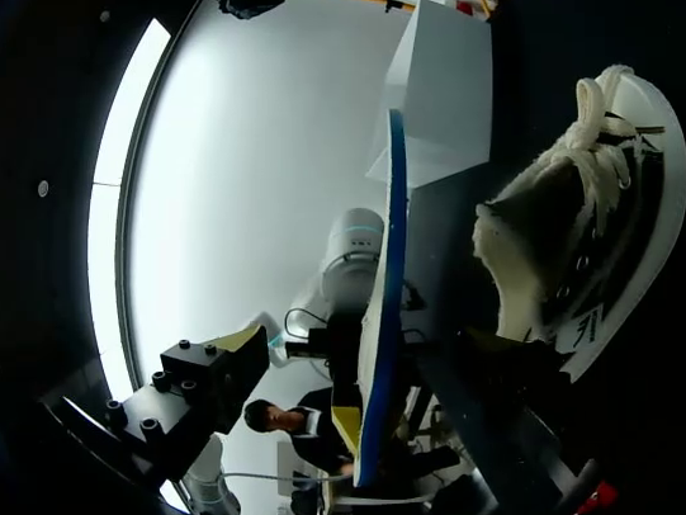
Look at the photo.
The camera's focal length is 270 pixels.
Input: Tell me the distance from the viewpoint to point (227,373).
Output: The depth is 0.08 m.
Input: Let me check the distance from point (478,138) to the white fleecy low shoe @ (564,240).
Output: Looks like 0.29 m.
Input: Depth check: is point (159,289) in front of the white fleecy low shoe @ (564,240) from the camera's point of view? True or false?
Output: False
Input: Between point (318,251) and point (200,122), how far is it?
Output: ~1.21 m
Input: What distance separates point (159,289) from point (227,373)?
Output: approx 2.12 m
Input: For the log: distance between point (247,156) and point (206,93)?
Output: Roughly 0.62 m in a straight line.
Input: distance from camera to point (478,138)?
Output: About 0.32 m from the camera.
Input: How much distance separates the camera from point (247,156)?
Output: Maybe 1.53 m.
